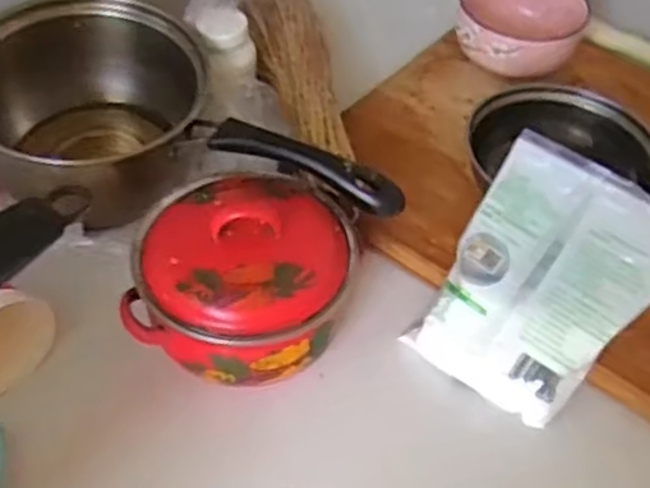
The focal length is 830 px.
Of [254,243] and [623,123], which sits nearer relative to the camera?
[254,243]

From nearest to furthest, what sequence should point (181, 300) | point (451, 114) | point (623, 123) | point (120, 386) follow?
1. point (181, 300)
2. point (120, 386)
3. point (623, 123)
4. point (451, 114)

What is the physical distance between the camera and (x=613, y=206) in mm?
515

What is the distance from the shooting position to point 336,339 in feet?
1.848

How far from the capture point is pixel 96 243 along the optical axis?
0.586 meters

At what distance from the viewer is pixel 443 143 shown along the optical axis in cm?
66.2

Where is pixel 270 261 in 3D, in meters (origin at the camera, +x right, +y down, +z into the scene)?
(-0.032, 0.010, 0.488)

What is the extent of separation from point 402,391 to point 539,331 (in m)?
0.094

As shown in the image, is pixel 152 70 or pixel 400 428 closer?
pixel 400 428

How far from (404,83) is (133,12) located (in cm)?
24.0

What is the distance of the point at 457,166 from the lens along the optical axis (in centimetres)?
63.5

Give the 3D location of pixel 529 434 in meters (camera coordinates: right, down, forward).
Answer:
(0.126, 0.118, 0.514)

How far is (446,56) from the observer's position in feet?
2.413

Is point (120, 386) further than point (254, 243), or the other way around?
point (120, 386)

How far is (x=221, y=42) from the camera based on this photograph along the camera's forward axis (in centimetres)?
62.1

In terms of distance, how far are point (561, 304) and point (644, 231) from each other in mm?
66

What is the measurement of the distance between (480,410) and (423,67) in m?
0.341

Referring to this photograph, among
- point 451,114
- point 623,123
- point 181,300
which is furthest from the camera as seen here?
point 451,114

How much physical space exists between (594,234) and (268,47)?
1.058 feet

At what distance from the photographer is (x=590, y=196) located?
0.525 meters

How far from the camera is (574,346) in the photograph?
50.3cm

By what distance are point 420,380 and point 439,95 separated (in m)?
0.273

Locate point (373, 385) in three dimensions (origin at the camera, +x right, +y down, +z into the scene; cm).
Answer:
(3.1, 9.2, 53.9)
